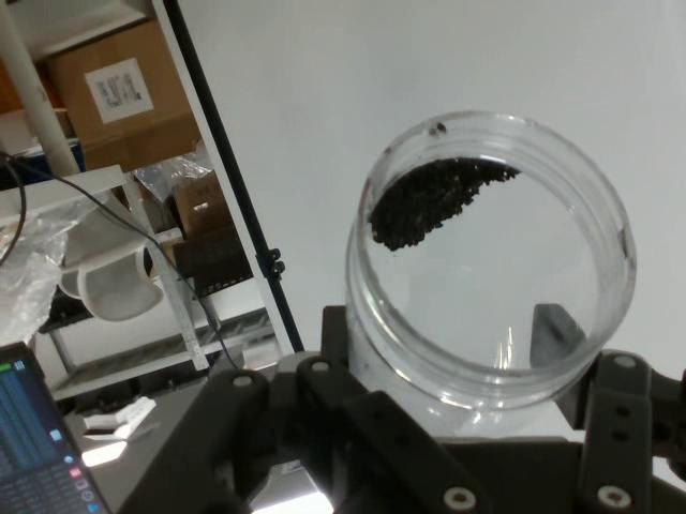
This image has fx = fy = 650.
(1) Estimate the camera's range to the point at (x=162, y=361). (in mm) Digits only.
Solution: 4004
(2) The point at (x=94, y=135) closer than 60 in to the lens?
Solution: Yes
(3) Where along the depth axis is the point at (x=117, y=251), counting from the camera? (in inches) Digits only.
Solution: 91.7
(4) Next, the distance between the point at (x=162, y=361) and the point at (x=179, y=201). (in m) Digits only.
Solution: 2.460
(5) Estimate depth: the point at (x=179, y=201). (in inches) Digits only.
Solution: 69.9
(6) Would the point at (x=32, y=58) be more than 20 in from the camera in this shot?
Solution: Yes
